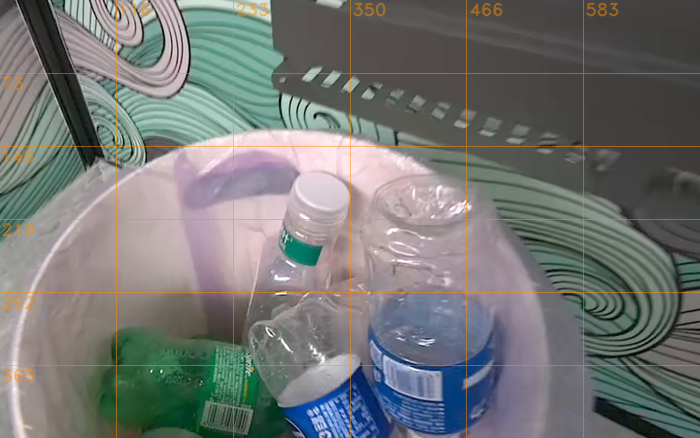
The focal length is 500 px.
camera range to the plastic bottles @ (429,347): 278 millimeters
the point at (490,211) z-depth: 295 millimeters
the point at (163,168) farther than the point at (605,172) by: 54 millimeters
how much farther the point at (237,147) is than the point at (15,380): 128 millimeters
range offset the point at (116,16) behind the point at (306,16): 306 millimeters
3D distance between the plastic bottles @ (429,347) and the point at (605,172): 111 millimeters
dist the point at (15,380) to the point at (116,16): 506 millimeters
